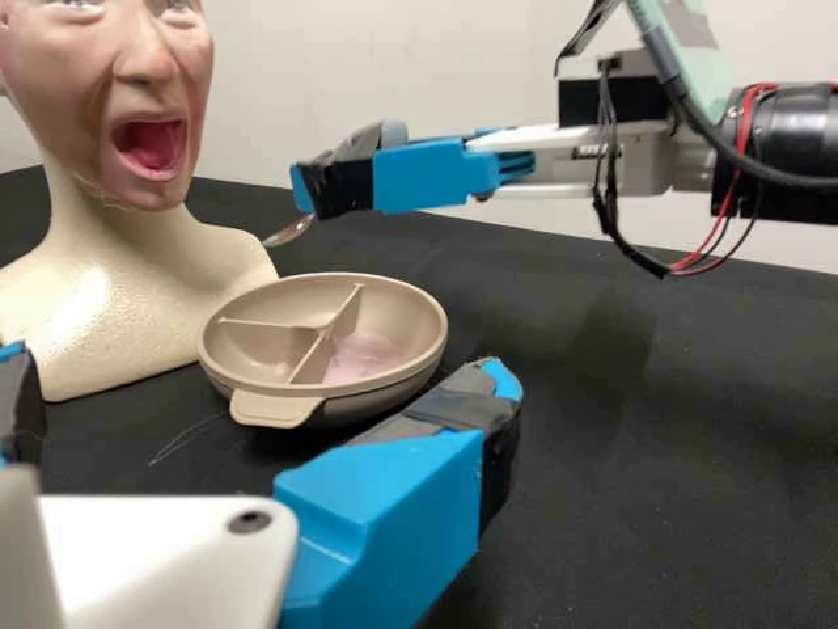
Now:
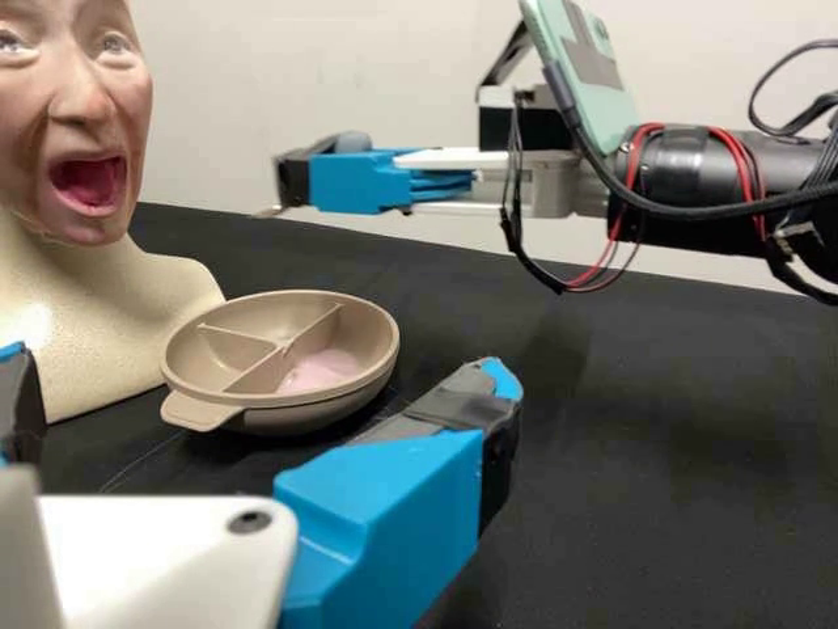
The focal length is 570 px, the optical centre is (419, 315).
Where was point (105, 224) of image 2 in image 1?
[165, 189]
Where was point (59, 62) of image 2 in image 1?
[124, 19]
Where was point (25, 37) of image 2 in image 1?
out of view
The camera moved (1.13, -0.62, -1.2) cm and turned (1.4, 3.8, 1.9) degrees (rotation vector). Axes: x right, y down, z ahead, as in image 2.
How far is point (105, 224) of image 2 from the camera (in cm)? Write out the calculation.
Same point in image 1: (165, 189)
Lens distortion: small
With the camera's turn undone = (165, 189) rotated by (-1.4, -3.8, -1.9) degrees = (116, 209)
Disparity in y = 209 − 224 = -15 px
Pixels from centre = 209 − 315 = -106 px
Depth = (focal length × move down − pixels from centre × move ahead) ÷ disparity = (570 × (-0.62) − (-106) × (-1.2)) ÷ (-15) = (-353.4 − 127.2) ÷ (-15) = -480.6 ÷ (-15) = 32.0 cm
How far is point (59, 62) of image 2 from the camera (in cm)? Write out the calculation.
Same point in image 1: (124, 19)
Lens distortion: small
With the camera's turn undone = (124, 19) rotated by (-1.4, -3.8, -1.9) degrees = (69, 36)
Disparity in y = 36 − 62 = -26 px
Pixels from centre = 36 − 315 = -279 px
Depth = (focal length × move down − pixels from centre × move ahead) ÷ disparity = (570 × (-0.62) − (-279) × (-1.2)) ÷ (-26) = (-353.4 − 334.8) ÷ (-26) = -688.2 ÷ (-26) = 26.5 cm
